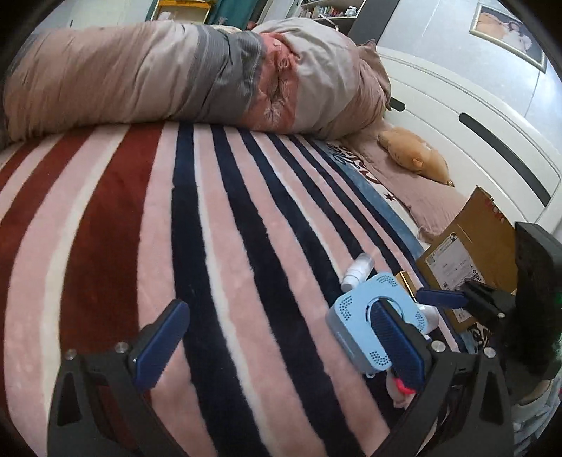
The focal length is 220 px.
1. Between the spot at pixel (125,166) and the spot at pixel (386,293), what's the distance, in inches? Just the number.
13.8
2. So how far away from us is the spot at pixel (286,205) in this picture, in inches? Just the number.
11.5
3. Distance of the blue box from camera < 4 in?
No.
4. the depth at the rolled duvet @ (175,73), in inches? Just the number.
10.3
